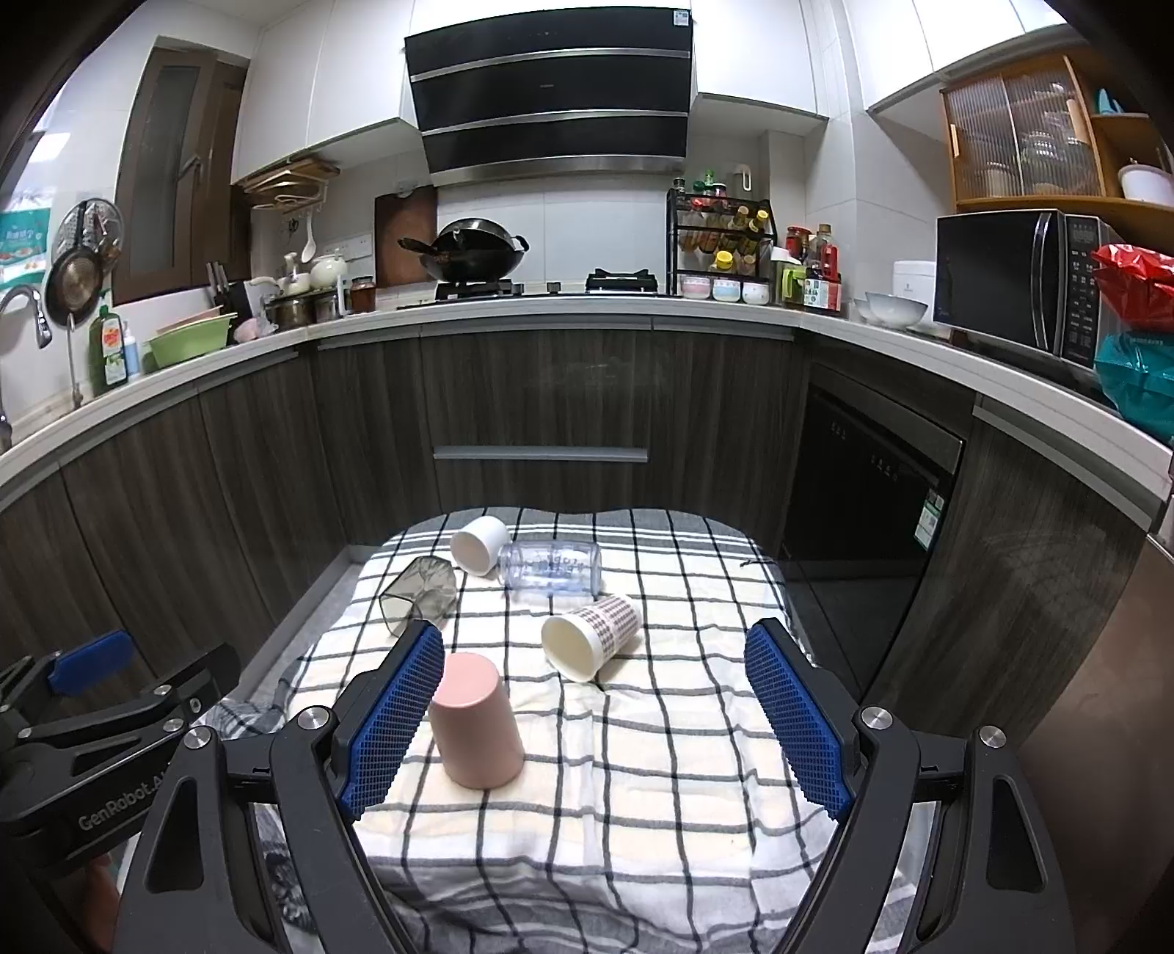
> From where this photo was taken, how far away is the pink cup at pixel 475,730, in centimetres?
It's 29.1 centimetres away.
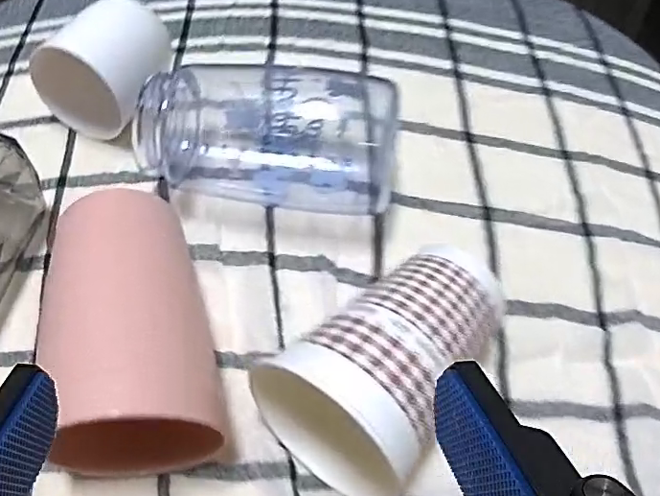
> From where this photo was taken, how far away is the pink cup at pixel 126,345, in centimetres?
It's 19.8 centimetres away.
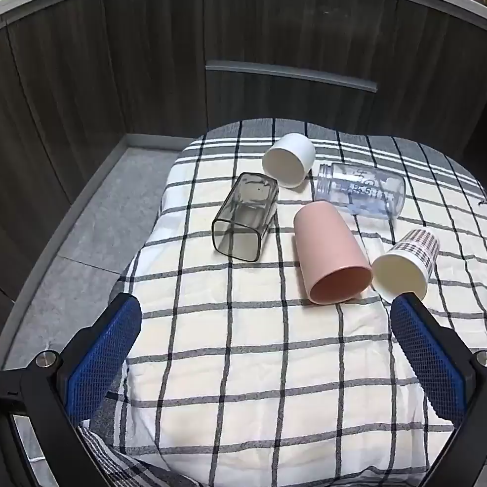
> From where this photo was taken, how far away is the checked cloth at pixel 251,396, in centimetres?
It's 25.4 centimetres away.
